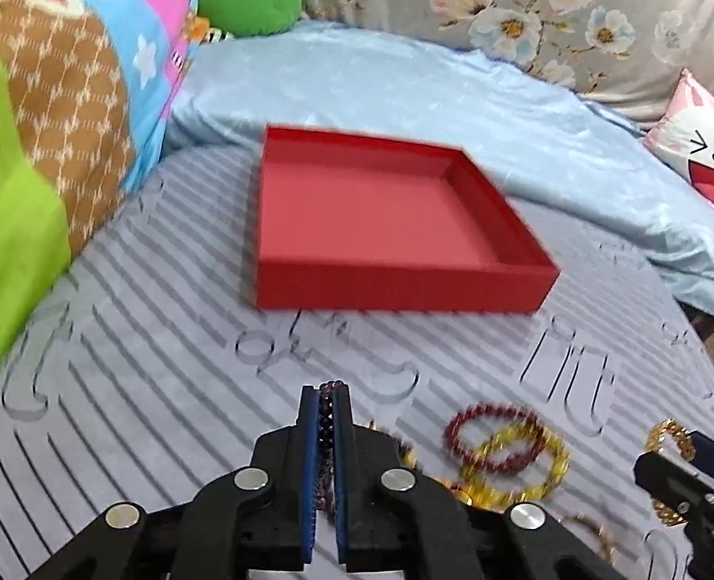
Operator: Checking: how far is the point at (468, 95) from the shallow red tray seen at (393, 290)? (Use "n/a" if it's out of view.)
Robot: 0.652 meters
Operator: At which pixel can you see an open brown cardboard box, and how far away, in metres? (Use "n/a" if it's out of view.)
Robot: n/a
